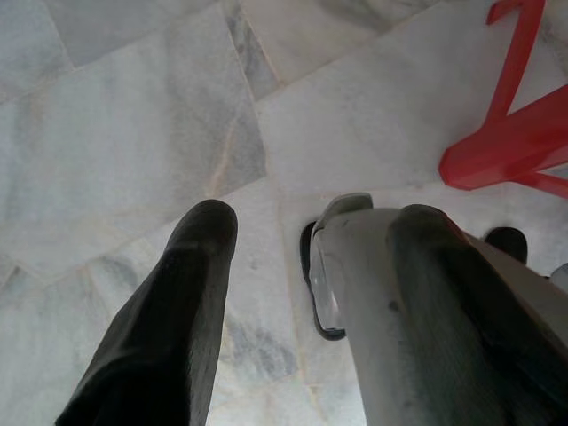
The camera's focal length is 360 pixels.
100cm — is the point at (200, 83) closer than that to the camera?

Yes

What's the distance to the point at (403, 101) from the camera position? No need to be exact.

62cm

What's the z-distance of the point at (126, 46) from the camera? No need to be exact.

64cm

